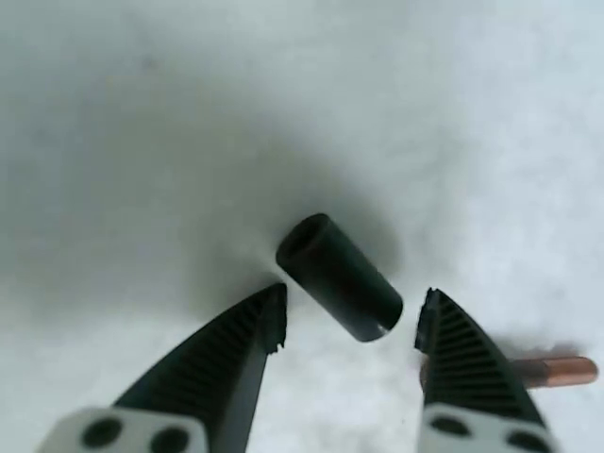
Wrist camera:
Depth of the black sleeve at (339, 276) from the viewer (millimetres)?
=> About 124 millimetres.
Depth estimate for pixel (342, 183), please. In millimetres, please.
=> It's roughly 132 millimetres from the lens.
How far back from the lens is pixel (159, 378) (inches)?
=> Depth: 3.6 inches.
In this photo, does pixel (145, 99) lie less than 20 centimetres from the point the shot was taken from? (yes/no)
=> yes
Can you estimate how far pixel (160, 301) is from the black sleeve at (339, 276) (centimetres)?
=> Straight line: 5.3 centimetres.
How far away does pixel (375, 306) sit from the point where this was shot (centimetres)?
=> Around 12.8 centimetres.
